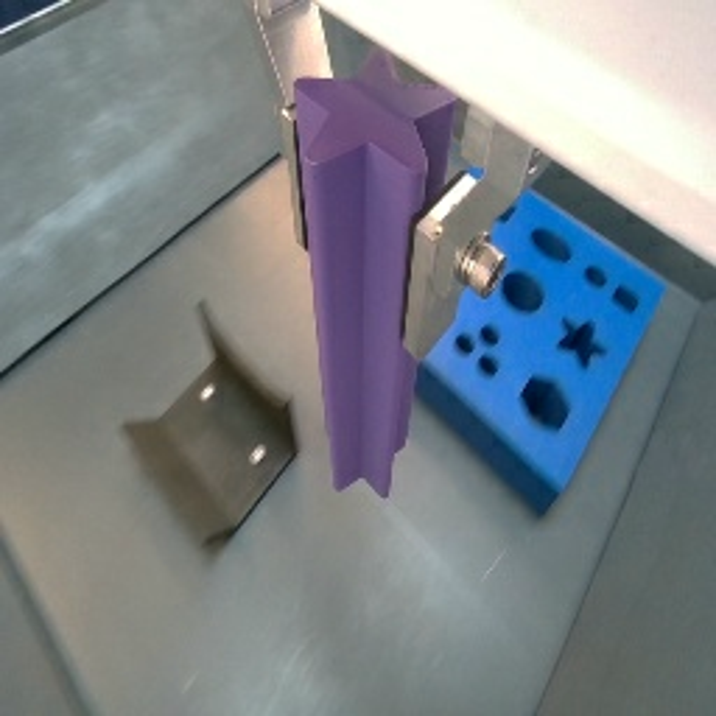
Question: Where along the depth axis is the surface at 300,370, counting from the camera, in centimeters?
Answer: 45.7 centimeters or so.

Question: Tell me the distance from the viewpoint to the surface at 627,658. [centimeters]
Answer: Estimated at 30.7 centimeters.

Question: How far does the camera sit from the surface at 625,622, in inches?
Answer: Around 12.8 inches.

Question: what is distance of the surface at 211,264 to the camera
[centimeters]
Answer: The surface at 211,264 sits about 52.1 centimeters away.

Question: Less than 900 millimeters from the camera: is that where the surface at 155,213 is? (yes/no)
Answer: yes

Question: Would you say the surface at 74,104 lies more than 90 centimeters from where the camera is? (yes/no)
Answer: no

